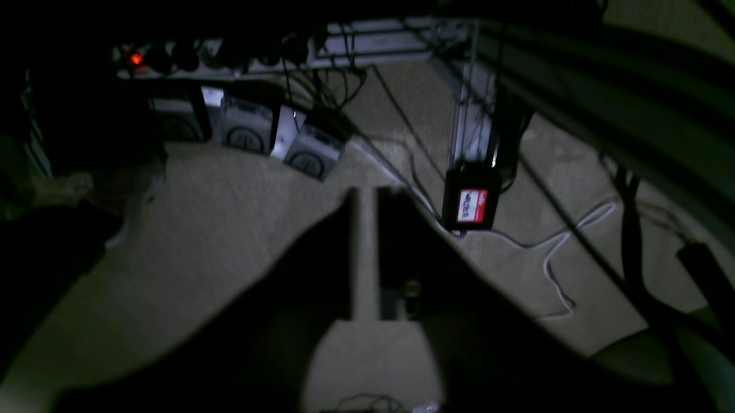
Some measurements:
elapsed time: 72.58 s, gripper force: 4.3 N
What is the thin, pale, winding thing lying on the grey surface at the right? A white cable
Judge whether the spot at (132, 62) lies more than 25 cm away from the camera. Yep.
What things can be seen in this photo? A grey surface, several cables, a metal frame, small boxes with round markings, a black box with a red and white label, a small red light and blurry dark shapes up close.
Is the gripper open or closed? Unclear; it's too dark and blurry
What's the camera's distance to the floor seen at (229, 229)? That's 68.0 cm.
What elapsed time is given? The elapsed time is 72.58 s.
